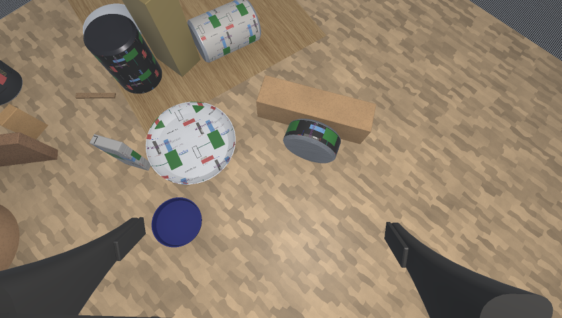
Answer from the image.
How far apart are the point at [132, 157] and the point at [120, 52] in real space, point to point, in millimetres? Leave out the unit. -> 149
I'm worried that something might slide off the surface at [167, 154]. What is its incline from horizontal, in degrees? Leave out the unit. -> 0
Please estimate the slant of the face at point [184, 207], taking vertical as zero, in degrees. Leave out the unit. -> 90
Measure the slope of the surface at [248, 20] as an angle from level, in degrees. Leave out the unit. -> 43
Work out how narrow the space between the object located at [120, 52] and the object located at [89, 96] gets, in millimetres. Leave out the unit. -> 16
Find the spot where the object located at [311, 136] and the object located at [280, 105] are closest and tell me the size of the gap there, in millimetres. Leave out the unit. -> 15
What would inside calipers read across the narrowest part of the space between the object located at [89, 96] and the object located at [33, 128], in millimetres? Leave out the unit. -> 62
